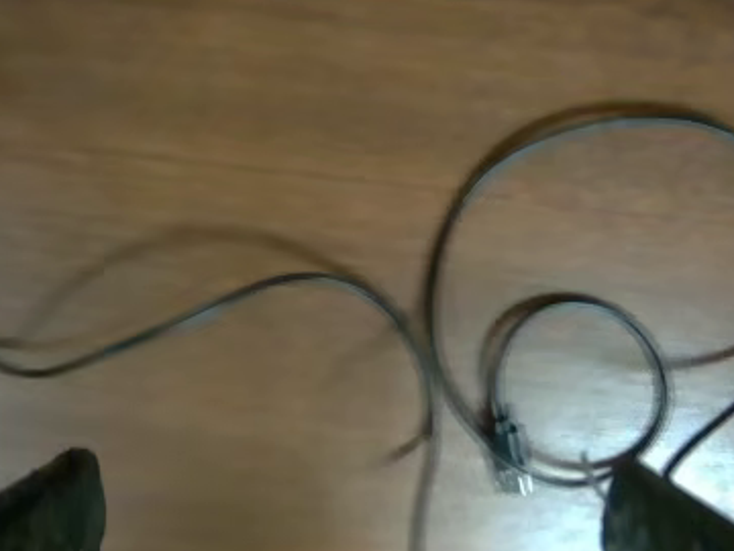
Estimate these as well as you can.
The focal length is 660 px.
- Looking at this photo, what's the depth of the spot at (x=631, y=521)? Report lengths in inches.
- Maybe 3.4 in.
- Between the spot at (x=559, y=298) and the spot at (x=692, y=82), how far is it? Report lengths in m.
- My estimate is 0.094 m.
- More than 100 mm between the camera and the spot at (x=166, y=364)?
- yes
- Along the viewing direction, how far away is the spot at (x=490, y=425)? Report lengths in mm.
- 271 mm.
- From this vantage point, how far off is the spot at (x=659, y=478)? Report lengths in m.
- About 0.084 m from the camera.
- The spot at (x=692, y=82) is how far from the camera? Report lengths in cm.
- That's 24.2 cm.
